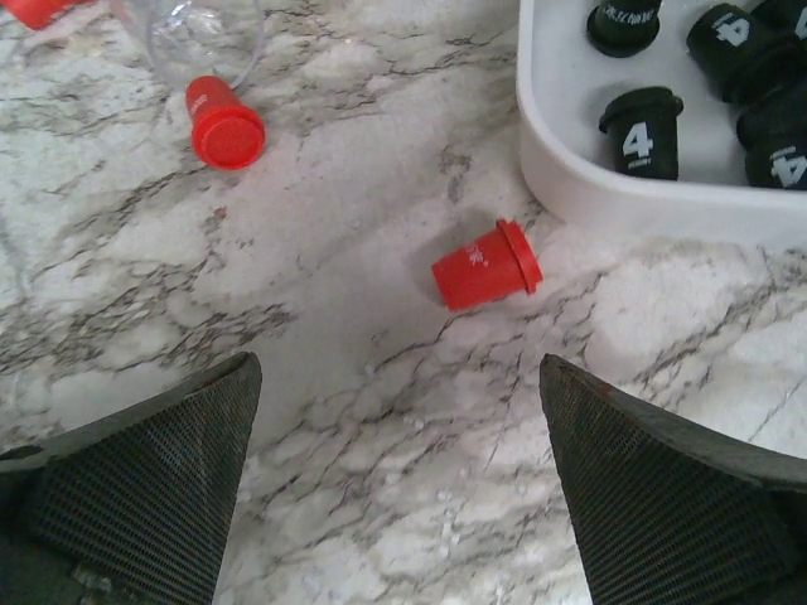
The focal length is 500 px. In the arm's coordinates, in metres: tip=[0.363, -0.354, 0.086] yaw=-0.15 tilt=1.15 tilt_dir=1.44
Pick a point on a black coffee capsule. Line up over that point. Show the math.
Black coffee capsule: at (639, 120)
Where the gripper would land: (396, 391)
Gap right in the picture ≈ 0.114 m
Gap up in the picture ≈ 0.120 m
Picture right, in the arm's axes = (cos(yaw), sin(yaw)) = (cos(-0.15), sin(-0.15)) = (0.989, -0.149)
Picture up, in the arm's axes = (-sin(yaw), cos(yaw)) = (0.149, 0.989)
Move = gap right × picture right + gap up × picture up = 0.114 × (0.989, -0.149) + 0.120 × (0.149, 0.989) = (0.131, 0.102) m
Goal = tip + move = (0.363, -0.354) + (0.131, 0.102) = (0.494, -0.252) m
Distance to move = √(0.131² + 0.102²) = 0.166 m
Lined up already (within 0.02 m)? 0.166 ≥ 0.02, so no
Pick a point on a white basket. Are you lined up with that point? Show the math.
White basket: at (568, 81)
Where the gripper would land: (396, 391)
Gap right in the picture ≈ 0.091 m
Gap up in the picture ≈ 0.161 m
Picture right, in the arm's axes = (cos(yaw), sin(yaw)) = (cos(-0.15), sin(-0.15)) = (0.989, -0.149)
Picture up, in the arm's axes = (-sin(yaw), cos(yaw)) = (0.149, 0.989)
Move = gap right × picture right + gap up × picture up = 0.091 × (0.989, -0.149) + 0.161 × (0.149, 0.989) = (0.114, 0.146) m
Goal = tip + move = (0.363, -0.354) + (0.114, 0.146) = (0.477, -0.208) m
Distance to move = √(0.114² + 0.146²) = 0.185 m
Lined up (within 0.02 m)? 0.185 ≥ 0.02, so no
